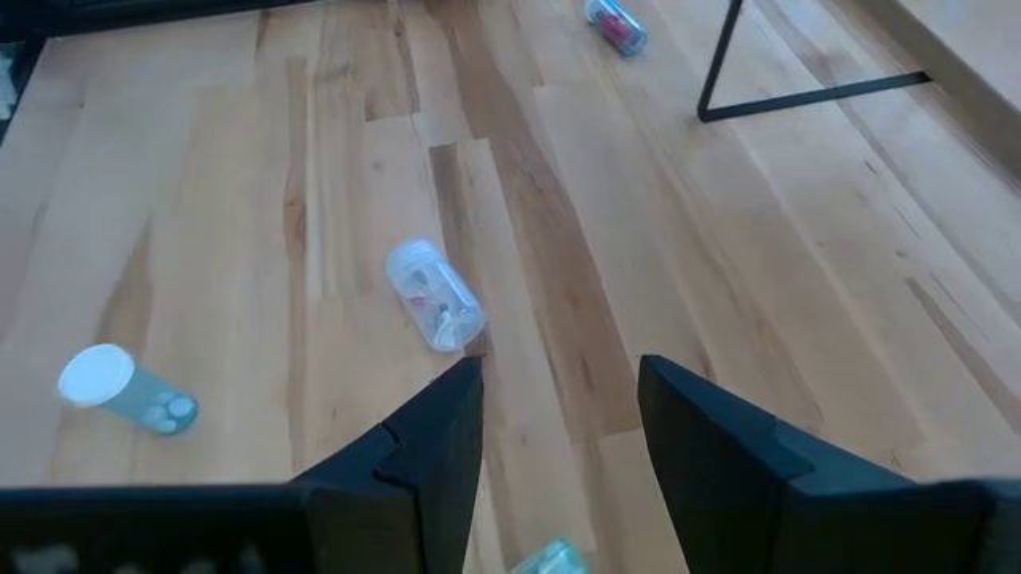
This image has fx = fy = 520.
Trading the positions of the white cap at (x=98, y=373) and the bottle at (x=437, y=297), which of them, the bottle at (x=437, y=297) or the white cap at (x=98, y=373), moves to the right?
The white cap.
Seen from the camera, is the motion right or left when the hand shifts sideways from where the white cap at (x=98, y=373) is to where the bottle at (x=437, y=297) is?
Right.
